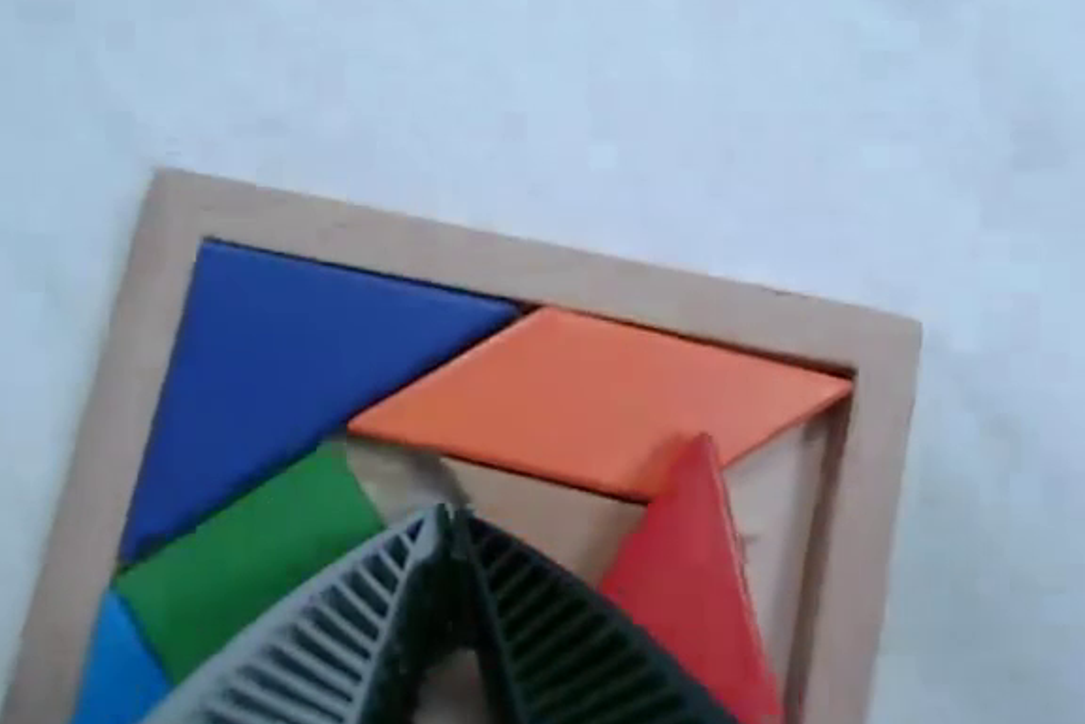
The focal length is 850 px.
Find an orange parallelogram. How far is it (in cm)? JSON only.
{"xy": [599, 404], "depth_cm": 13.3}
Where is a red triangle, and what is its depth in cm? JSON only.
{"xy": [697, 574], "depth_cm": 11.9}
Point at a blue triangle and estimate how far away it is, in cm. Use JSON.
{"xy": [289, 374], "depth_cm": 13.3}
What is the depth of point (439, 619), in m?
0.119
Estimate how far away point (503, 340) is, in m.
0.134
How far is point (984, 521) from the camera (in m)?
0.140
